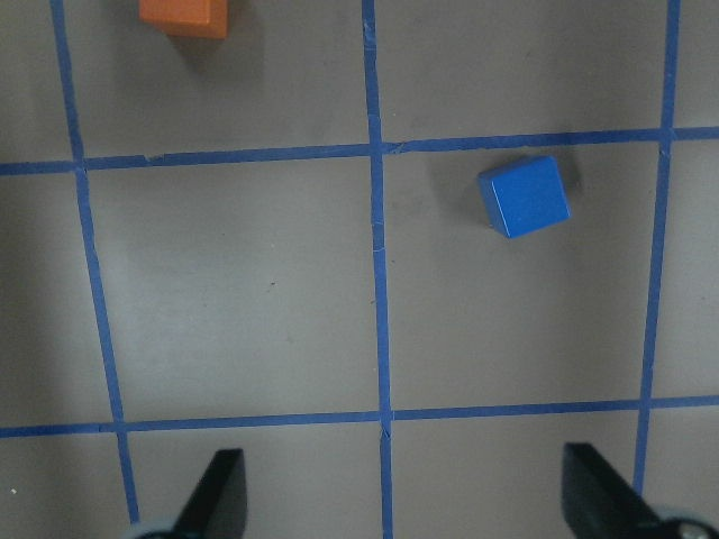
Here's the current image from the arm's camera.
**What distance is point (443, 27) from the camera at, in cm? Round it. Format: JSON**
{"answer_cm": 41}

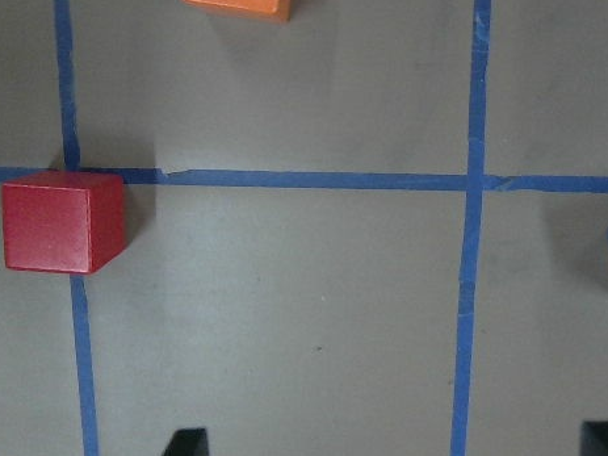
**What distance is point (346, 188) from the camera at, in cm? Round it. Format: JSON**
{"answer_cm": 37}

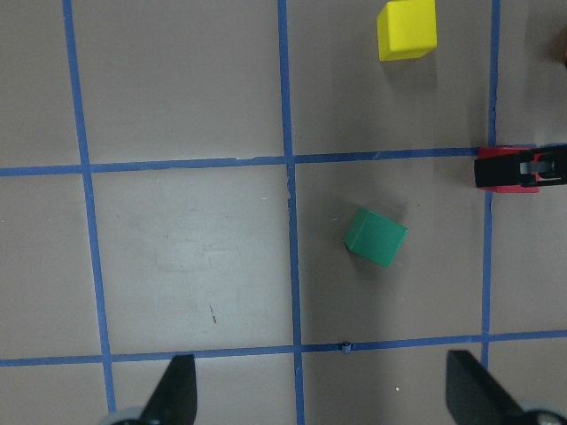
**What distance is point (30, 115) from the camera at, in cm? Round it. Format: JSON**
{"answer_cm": 48}

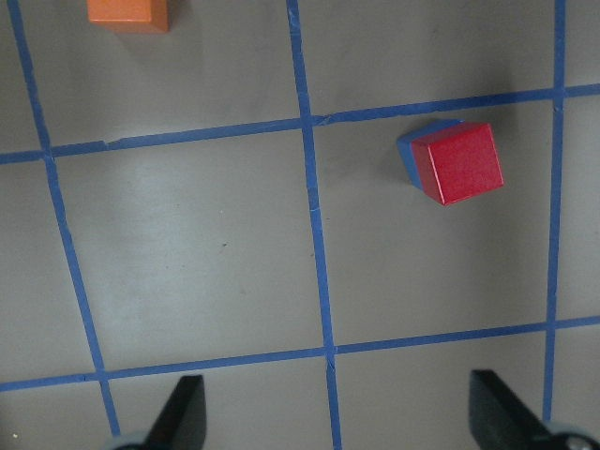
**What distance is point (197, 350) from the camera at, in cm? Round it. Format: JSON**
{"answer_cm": 46}

